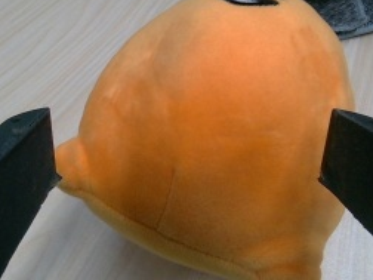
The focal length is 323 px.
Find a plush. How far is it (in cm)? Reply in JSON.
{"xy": [216, 132], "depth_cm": 9.2}
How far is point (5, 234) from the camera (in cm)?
6.9
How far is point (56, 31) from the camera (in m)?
0.314
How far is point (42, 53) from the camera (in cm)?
29.3
